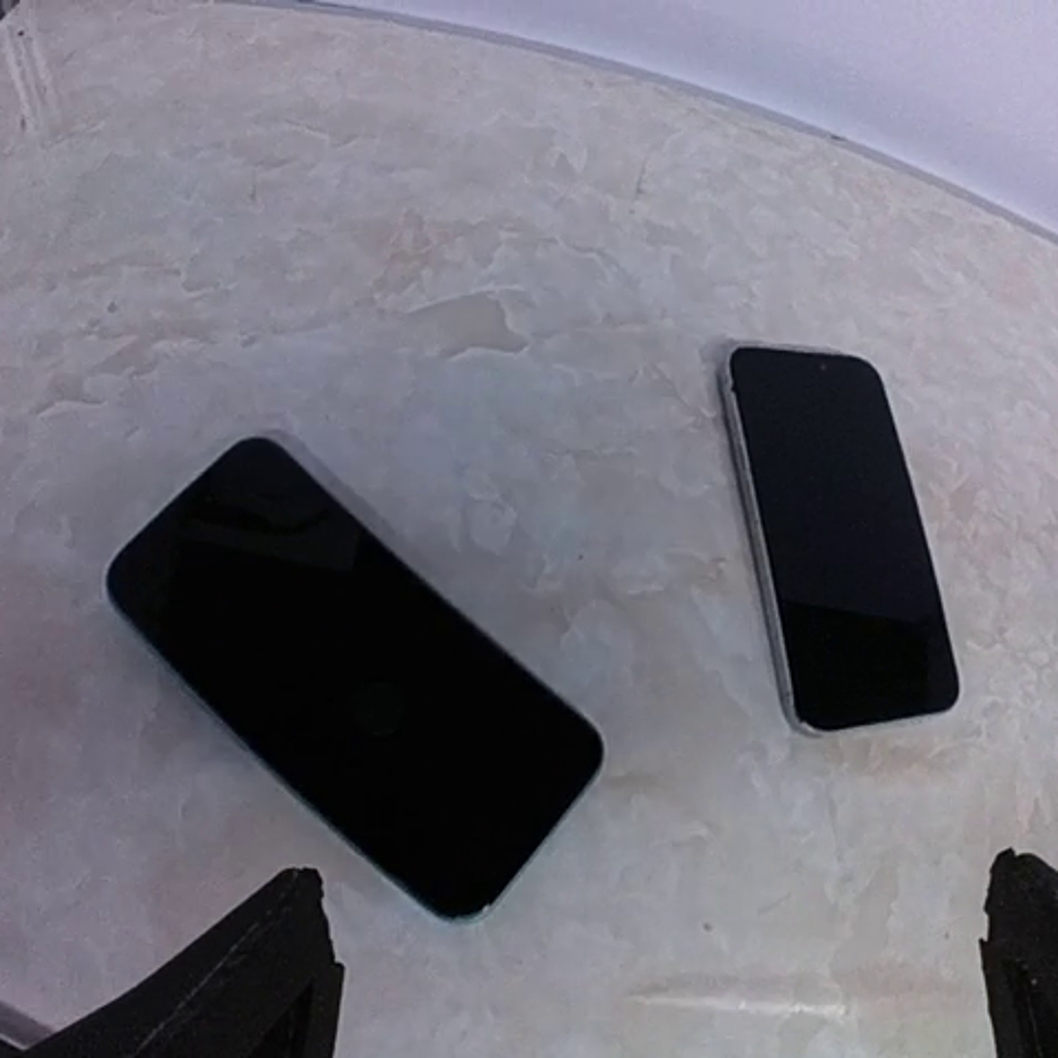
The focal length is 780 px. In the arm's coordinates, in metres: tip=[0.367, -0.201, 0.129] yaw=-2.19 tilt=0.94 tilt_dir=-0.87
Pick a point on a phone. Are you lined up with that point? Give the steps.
Phone: pixel (384, 706)
Where the gripper would land if lowered vertically: (515, 894)
Offset right in the picture ~ -0.039 m
Offset up in the picture ~ 0.050 m
Picture right, in the arm's axes = (cos(yaw), sin(yaw)) = (cos(-2.19), sin(-2.19)) = (-0.580, -0.814)
Picture up, in the arm's axes = (-sin(yaw), cos(yaw)) = (0.814, -0.580)
Move = offset right * picture right + offset up * picture up = -0.039 * (-0.580, -0.814) + 0.050 * (0.814, -0.580) = (0.063, 0.003) m
New position = tip + move = (0.367, -0.201) + (0.063, 0.003) = (0.430, -0.198) m
Distance to move = sqrt(0.063**2 + 0.003**2) = 0.063 m
Lined up (within 0.02 m)? 0.063 >= 0.02, so no
